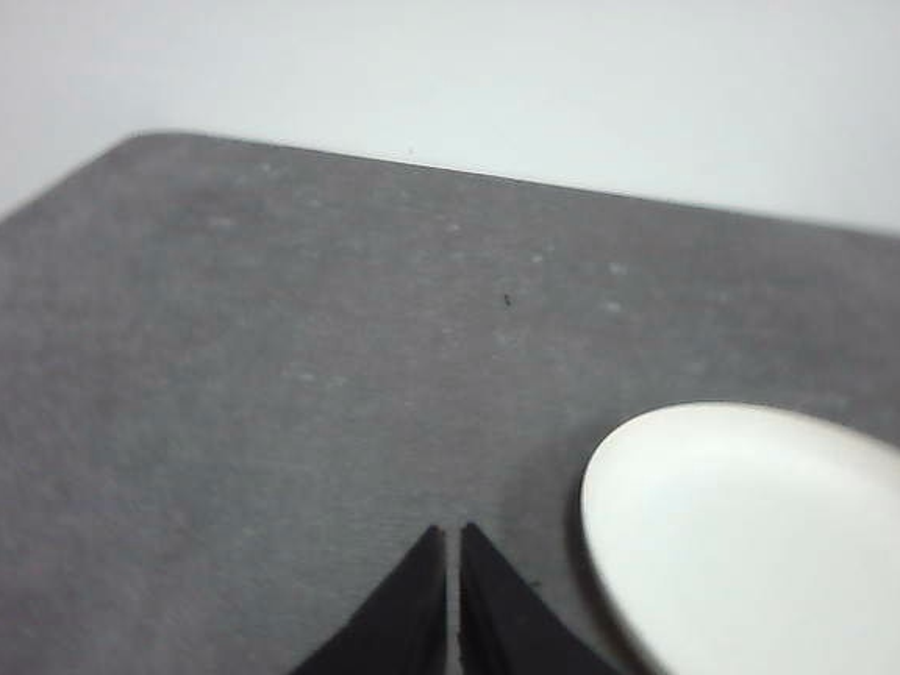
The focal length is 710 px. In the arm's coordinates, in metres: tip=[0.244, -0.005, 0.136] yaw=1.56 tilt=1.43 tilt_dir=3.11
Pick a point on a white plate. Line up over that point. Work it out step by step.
White plate: pixel (766, 539)
Going straight down, the gripper lands: below the picture
Gap right in the picture ≈ 0.155 m
Gap up in the picture ≈ 0.147 m
Picture right, in the arm's axes = (cos(yaw), sin(yaw)) = (cos(1.56), sin(1.56)) = (0.011, 1.000)
Picture up, in the arm's axes = (-sin(yaw), cos(yaw)) = (-1.000, 0.011)
Move = gap right × picture right + gap up × picture up = 0.155 × (0.011, 1.000) + 0.147 × (-1.000, 0.011) = (-0.145, 0.157) m
Goal = tip + move = (0.244, -0.005) + (-0.145, 0.157) = (0.099, 0.152) m
Distance to move = √((-0.145)² + 0.157²) = 0.214 m
Lined up to begin with (within 0.02 m)? 0.214 ≥ 0.02, so no
